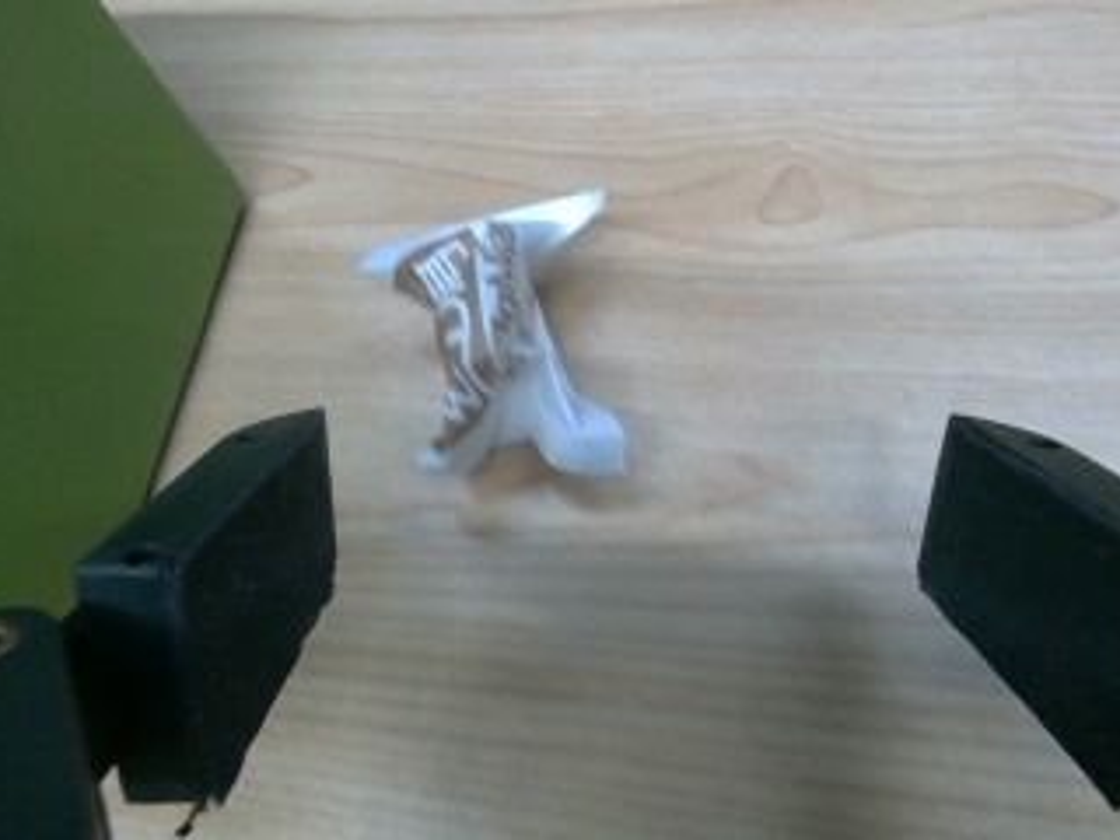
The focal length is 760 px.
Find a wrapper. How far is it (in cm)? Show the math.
Pixel: (463, 267)
Edges: (481, 218), (501, 441)
Span in the image = sqrt((501 - 481)^2 + (441 - 218)^2) = 224 px
Real span: about 3.8 cm
Depth = focal length * real span / span in the image = 760 * 3.8 / 224 = 12.9 cm
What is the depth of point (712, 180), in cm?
15.6
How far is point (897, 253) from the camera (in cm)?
14.4
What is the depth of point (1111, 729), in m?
0.069
